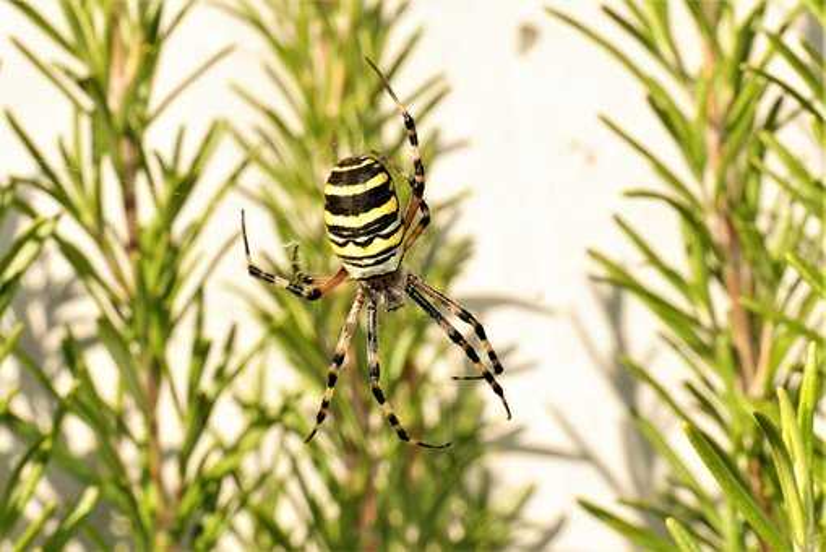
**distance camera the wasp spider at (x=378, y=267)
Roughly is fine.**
7 in.

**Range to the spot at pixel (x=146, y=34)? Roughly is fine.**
7 in.

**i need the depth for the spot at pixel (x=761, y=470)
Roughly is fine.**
7 in.

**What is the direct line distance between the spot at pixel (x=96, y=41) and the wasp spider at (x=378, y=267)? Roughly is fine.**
2 in.

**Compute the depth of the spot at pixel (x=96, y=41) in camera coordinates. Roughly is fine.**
7 in.

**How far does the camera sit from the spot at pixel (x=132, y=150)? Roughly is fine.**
7 in.

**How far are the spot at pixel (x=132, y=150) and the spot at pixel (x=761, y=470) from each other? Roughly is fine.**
4 in.

